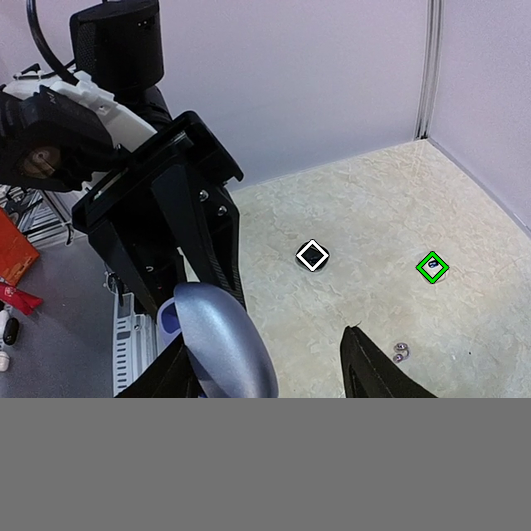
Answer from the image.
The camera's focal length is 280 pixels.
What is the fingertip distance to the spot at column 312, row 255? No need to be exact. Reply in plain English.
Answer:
It's 383 millimeters.
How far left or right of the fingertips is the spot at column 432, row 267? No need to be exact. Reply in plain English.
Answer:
274 millimeters right.
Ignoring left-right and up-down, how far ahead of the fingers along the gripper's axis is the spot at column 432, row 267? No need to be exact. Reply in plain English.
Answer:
About 255 millimeters.
